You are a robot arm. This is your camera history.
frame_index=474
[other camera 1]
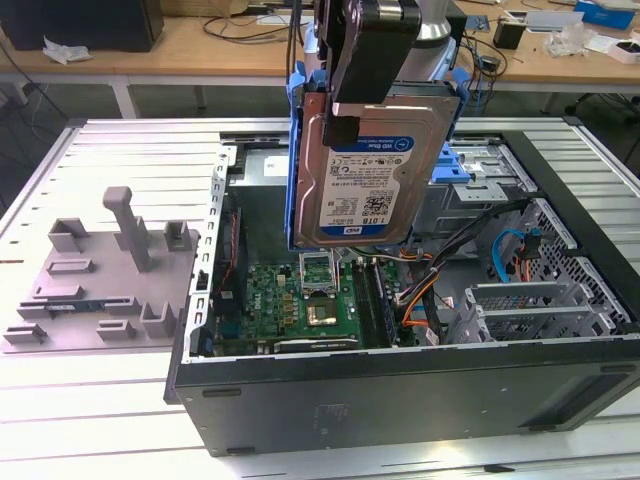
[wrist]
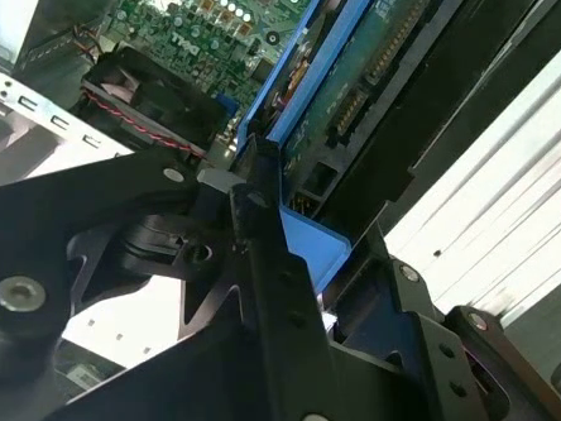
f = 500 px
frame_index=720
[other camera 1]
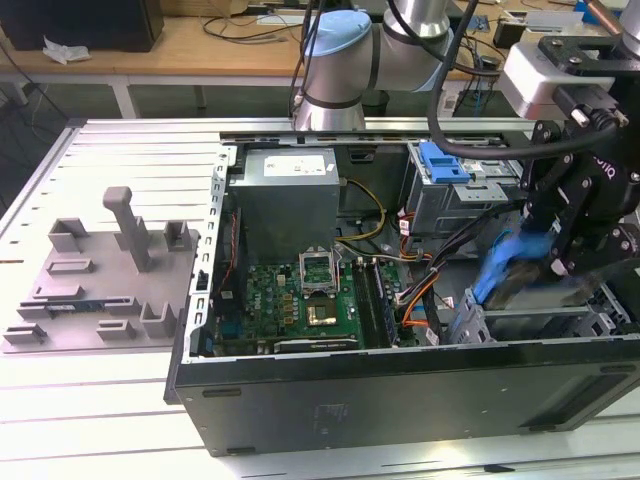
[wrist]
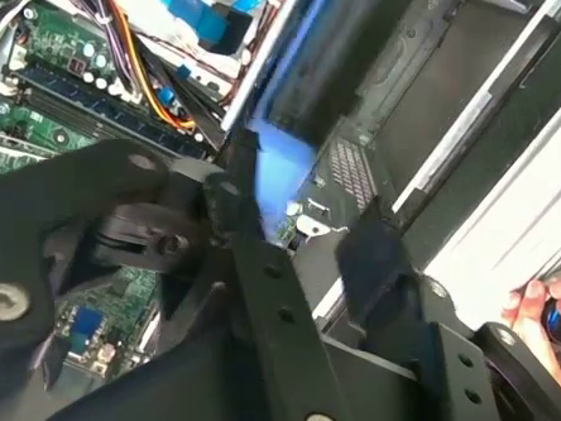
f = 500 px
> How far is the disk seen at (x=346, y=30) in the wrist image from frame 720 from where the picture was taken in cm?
The depth is 18.8 cm.
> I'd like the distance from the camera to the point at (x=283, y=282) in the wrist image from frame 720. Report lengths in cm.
Roughly 8.9 cm.
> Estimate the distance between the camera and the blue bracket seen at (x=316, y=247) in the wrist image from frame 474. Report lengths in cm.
Estimated at 12.6 cm.
